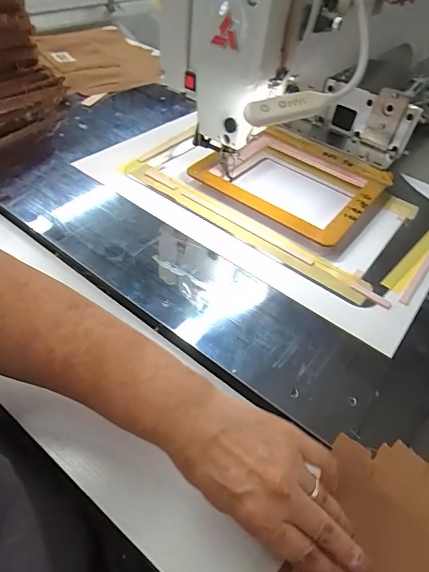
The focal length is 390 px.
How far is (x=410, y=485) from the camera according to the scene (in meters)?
0.317

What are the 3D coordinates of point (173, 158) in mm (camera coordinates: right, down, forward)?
(-64, -201, 615)

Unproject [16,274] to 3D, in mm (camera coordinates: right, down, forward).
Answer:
(-148, -8, 292)

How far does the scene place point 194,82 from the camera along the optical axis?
46.5 cm

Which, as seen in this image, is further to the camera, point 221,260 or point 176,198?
point 221,260

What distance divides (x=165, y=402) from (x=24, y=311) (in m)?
0.120

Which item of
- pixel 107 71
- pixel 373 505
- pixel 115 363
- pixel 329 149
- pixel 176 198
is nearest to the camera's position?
pixel 115 363

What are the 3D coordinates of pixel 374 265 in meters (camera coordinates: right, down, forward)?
(0.200, -0.026, 0.489)

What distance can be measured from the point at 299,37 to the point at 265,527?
0.469 meters

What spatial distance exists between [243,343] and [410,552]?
0.210 meters

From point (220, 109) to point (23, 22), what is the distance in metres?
0.390

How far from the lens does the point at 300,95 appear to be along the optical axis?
16.21 inches

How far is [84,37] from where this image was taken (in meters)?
0.929

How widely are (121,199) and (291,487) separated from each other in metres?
0.402

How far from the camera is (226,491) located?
0.261 metres

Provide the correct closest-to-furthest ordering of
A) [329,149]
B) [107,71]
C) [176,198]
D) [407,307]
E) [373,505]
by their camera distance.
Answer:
[373,505] → [407,307] → [176,198] → [329,149] → [107,71]

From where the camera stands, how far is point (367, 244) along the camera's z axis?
0.520 m

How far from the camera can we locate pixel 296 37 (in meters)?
0.408

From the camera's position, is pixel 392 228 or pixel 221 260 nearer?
pixel 392 228

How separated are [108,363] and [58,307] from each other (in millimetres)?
55

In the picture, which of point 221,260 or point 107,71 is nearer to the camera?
point 221,260

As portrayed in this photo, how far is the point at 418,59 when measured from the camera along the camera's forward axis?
0.812 m

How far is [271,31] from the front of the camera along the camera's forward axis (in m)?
0.399
